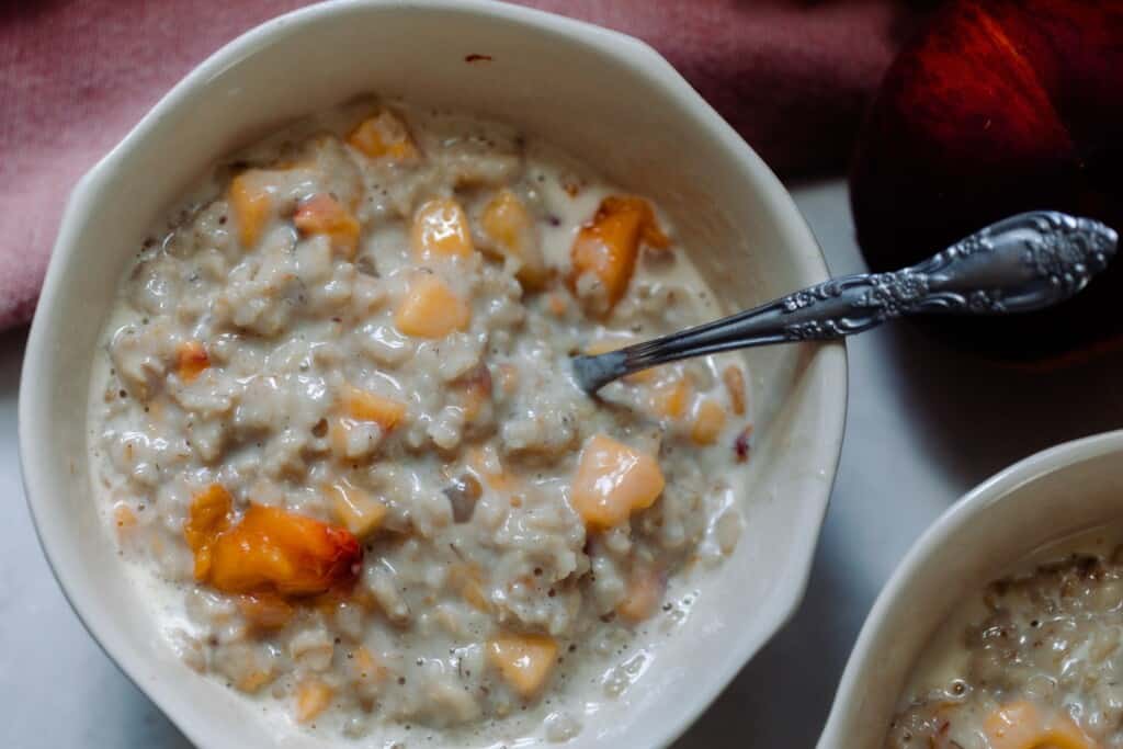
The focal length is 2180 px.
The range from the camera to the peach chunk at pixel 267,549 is 14.1 inches.
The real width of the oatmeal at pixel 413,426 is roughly 4.2 inches.
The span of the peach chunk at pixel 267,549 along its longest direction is 1.2 inches.
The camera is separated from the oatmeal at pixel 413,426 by 14.4 inches.
